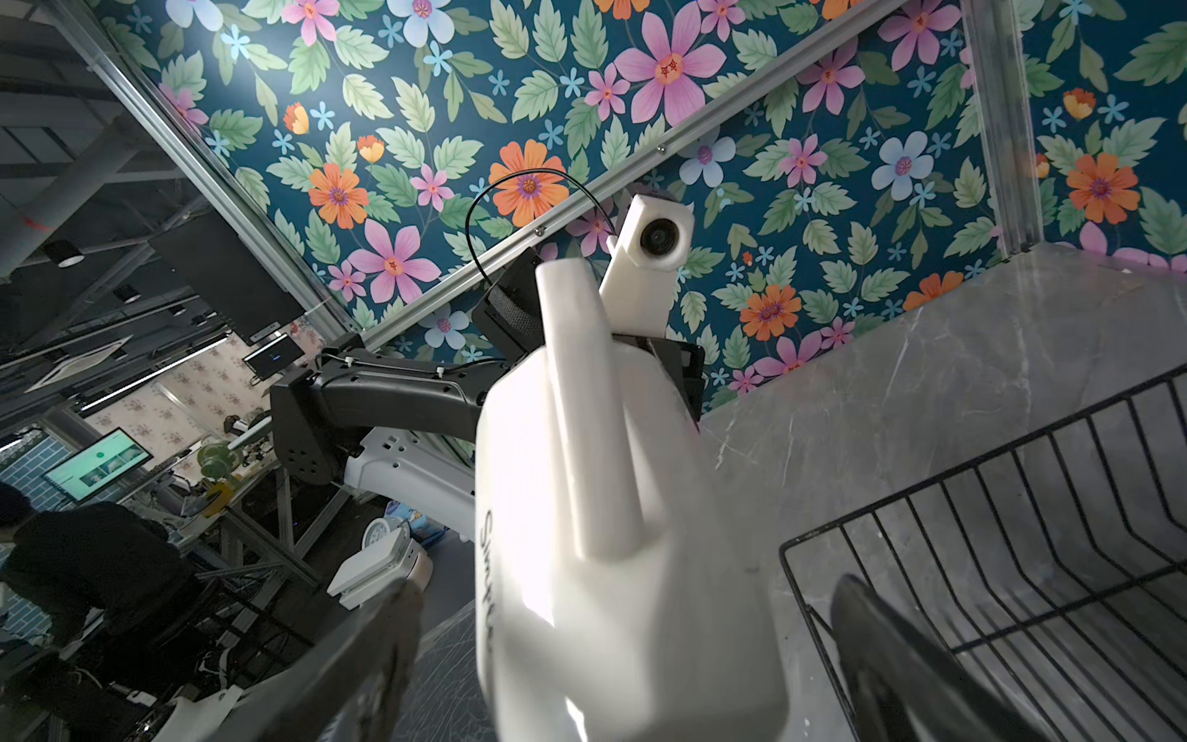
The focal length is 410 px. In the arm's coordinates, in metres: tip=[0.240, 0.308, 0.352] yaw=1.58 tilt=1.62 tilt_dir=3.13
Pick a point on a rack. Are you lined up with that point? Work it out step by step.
Rack: pixel (1028, 554)
Going straight down, the gripper lands at: (616, 594)
Error right in the picture ≈ 0.210 m
Error up in the picture ≈ 0.183 m
Picture right, in the arm's axes = (cos(yaw), sin(yaw)) = (cos(1.58), sin(1.58)) = (-0.009, 1.000)
Picture up, in the arm's axes = (-sin(yaw), cos(yaw)) = (-1.000, -0.009)
Move = error right · picture right + error up · picture up = 0.210 · (-0.009, 1.000) + 0.183 · (-1.000, -0.009) = (-0.185, 0.208) m
New position = tip + move = (0.240, 0.308) + (-0.185, 0.208) = (0.055, 0.516) m
Distance to move = √((-0.185)² + 0.208²) = 0.278 m
Lined up (within 0.02 m)? 0.278 ≥ 0.02, so no
